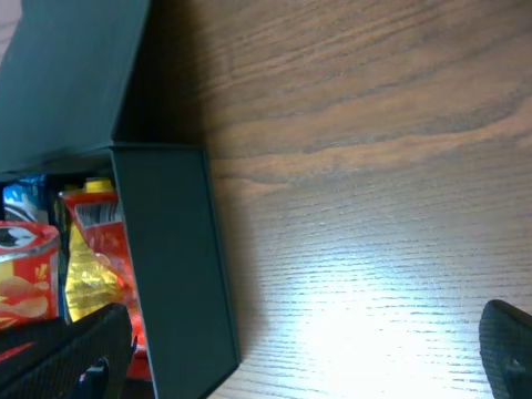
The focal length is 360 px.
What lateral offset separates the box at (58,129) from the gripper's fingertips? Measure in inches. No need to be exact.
6 in left.
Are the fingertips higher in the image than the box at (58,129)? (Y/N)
N.
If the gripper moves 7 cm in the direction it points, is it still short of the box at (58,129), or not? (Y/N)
Y.
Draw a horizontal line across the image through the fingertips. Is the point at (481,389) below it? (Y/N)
Y.
